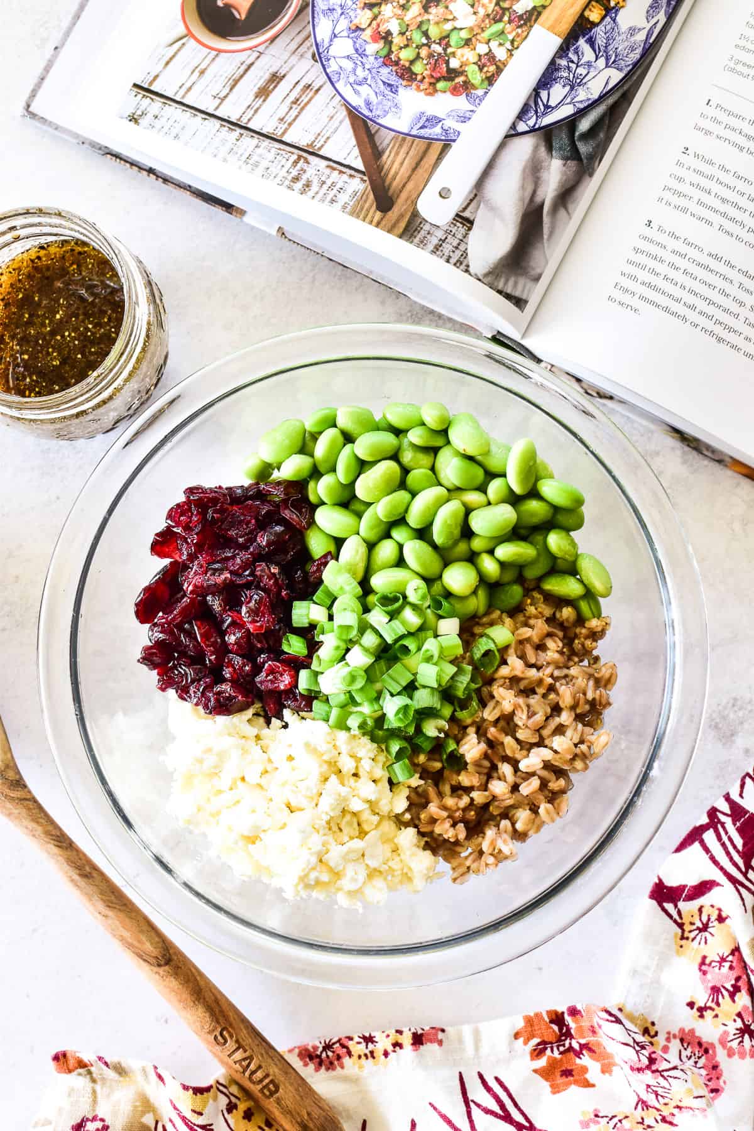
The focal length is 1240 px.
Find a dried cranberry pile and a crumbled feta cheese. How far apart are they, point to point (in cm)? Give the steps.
Dried cranberry pile: at (230, 596), depth ≈ 45.6 cm
Crumbled feta cheese: at (295, 805), depth ≈ 43.3 cm
Difference across the image ≈ 7.7 cm
Depth difference = 45.6 - 43.3 = 2.3 cm
Total distance = √(difference across the image² + depth difference²) = √(7.7² + 2.3²) = 8.0 cm
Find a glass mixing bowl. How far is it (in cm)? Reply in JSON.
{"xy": [134, 714], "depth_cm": 51.6}
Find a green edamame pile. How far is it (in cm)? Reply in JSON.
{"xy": [434, 507], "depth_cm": 45.7}
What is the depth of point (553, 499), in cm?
45.8
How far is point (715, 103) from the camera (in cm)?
50.7
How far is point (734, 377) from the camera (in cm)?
51.4
